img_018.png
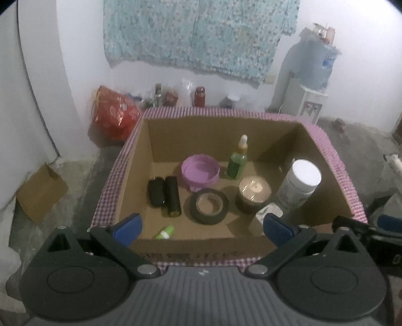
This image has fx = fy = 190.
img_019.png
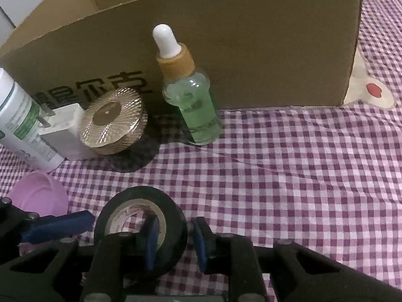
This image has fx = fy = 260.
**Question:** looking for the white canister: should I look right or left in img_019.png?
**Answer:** left

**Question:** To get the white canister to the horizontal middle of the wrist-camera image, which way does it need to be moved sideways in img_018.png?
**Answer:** left

